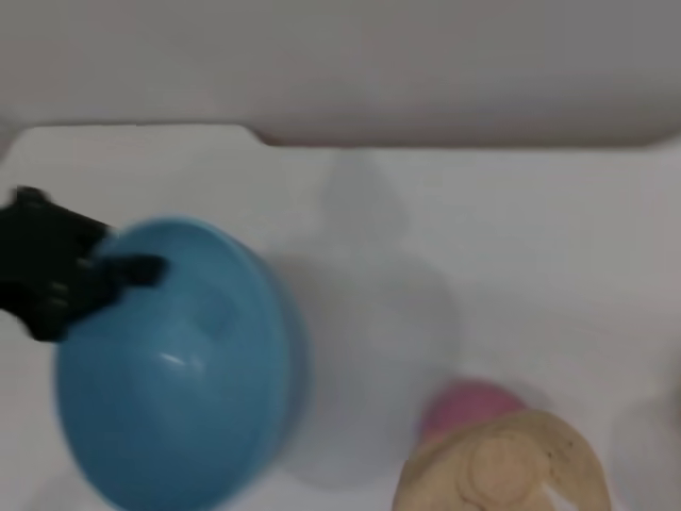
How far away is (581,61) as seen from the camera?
1.248ft

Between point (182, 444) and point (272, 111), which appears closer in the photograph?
point (182, 444)

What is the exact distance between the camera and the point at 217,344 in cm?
39.5

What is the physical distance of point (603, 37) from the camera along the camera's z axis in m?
0.359

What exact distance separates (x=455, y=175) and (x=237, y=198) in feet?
0.648

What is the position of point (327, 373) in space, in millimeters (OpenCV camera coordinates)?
(-14, 77, 427)

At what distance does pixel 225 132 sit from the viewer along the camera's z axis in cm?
60.0

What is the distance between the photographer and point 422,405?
1.256 feet

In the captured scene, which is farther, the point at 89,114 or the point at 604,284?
the point at 89,114

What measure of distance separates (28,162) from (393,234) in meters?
0.513

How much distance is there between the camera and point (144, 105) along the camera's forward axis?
613 mm

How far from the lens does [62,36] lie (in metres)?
0.534

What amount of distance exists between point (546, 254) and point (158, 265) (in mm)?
230

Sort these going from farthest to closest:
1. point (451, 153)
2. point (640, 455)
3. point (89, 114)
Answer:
point (89, 114)
point (451, 153)
point (640, 455)

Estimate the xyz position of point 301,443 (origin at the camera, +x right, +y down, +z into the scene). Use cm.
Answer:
(-2.9, 11.9, 41.3)

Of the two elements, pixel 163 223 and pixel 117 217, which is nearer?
pixel 163 223

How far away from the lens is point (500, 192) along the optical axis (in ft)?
1.391

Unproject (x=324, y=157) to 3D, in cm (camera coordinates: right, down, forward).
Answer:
(-1.9, -8.1, 52.0)

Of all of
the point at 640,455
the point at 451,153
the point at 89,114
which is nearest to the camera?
the point at 640,455

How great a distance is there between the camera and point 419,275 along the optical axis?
42.6cm

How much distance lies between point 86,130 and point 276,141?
0.849 feet

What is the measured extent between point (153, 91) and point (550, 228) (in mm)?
372

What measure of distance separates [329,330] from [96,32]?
11.84 inches
